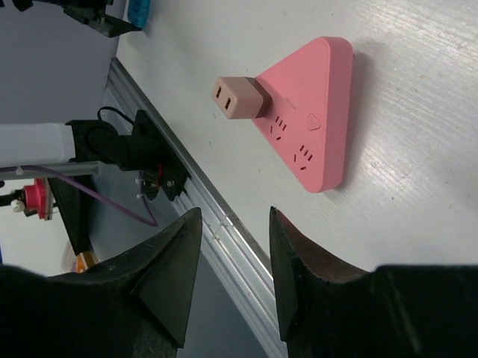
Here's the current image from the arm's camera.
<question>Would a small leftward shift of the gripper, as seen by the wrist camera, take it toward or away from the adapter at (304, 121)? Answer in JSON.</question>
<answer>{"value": "away from"}</answer>
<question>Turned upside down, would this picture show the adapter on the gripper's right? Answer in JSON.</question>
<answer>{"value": "no"}</answer>
